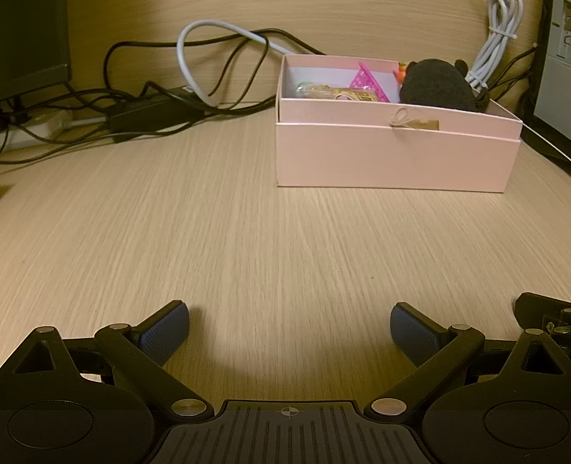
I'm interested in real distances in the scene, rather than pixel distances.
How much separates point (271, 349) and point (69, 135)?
374 mm

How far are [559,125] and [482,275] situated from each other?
0.266 m

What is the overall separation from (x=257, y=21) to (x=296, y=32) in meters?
0.048

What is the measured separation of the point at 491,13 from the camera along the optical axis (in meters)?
0.302

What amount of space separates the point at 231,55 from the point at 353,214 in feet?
0.867

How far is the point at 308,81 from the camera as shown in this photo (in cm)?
35.6

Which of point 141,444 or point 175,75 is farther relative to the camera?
point 175,75

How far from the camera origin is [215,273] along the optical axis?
179 mm

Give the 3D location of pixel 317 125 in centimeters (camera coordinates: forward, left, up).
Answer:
(21.4, -2.1, 6.9)

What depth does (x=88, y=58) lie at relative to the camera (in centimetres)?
34.1

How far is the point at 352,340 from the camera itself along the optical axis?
0.146 meters

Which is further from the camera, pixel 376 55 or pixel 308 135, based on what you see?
pixel 376 55

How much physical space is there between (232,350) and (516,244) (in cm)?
19.4

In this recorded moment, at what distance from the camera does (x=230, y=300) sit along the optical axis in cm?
16.5

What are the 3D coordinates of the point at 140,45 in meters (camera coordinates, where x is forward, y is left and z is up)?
(0.313, 0.164, 0.207)

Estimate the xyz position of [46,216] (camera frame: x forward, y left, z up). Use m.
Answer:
(0.220, 0.189, 0.011)

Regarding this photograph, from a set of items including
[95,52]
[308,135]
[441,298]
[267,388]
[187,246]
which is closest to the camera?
[267,388]

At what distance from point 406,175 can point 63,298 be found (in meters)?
0.241

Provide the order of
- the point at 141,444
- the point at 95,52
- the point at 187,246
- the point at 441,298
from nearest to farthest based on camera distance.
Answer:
the point at 141,444 → the point at 441,298 → the point at 187,246 → the point at 95,52

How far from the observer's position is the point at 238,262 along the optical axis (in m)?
0.186

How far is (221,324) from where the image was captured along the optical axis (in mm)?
154

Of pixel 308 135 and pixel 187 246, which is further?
pixel 308 135

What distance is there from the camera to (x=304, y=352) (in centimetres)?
14.2
